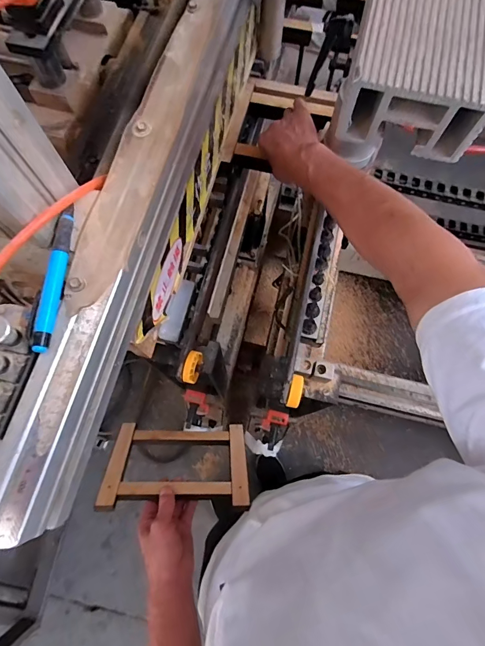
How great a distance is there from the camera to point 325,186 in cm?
42.4

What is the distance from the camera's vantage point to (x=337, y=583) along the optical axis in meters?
0.245

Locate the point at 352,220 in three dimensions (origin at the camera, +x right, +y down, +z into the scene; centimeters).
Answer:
(12.0, -11.2, 38.5)

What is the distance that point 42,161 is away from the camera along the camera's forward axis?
25.7 centimetres

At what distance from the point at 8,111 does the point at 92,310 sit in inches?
5.40

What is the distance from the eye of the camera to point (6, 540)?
0.755 ft

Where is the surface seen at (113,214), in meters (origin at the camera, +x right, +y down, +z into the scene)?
(-0.107, -0.090, 0.293)

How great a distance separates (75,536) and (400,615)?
1.564 m

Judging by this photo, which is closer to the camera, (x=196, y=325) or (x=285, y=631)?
(x=285, y=631)

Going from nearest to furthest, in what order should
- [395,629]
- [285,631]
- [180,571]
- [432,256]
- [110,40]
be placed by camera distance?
1. [395,629]
2. [285,631]
3. [432,256]
4. [180,571]
5. [110,40]

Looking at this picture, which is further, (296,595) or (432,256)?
(432,256)

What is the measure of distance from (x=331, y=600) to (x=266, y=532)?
0.699 ft

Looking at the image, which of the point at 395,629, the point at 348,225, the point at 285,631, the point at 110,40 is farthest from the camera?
the point at 110,40

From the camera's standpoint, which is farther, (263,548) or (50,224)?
(263,548)

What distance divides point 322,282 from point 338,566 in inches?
19.93

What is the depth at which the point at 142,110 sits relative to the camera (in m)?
0.326

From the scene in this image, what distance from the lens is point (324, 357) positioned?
1518mm

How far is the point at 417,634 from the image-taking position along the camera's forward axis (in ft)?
0.557

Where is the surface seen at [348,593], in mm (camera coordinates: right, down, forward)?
(68, 173, 226)

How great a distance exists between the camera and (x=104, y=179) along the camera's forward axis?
302 millimetres

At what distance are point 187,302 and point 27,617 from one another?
53.39 inches

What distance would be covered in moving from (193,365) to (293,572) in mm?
288

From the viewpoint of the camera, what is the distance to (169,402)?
5.088ft
